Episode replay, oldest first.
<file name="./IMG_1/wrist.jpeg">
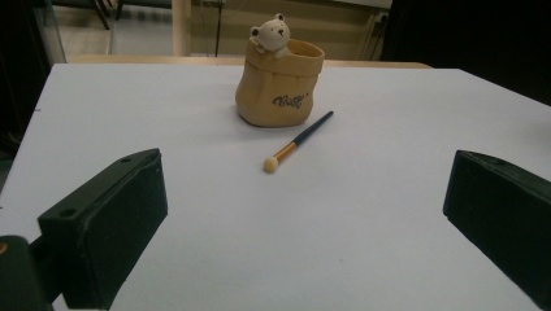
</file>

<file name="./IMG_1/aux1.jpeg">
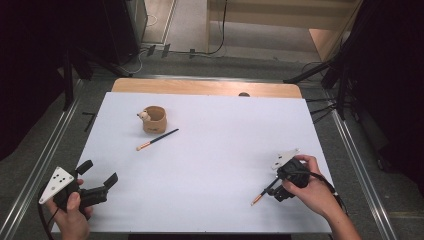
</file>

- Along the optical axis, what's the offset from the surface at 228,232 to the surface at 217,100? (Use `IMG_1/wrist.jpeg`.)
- 0.149 m
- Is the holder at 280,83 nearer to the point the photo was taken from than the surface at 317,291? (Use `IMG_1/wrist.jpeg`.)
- No
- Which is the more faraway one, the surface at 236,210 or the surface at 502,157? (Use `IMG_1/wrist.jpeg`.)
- The surface at 502,157
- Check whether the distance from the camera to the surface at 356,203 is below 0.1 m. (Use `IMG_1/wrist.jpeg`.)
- No
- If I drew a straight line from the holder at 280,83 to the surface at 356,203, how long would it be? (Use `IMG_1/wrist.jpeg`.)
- 0.130 m
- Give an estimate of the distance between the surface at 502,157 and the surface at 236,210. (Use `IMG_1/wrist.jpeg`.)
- 0.331 m
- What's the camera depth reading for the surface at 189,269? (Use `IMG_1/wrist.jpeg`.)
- 0.154 m
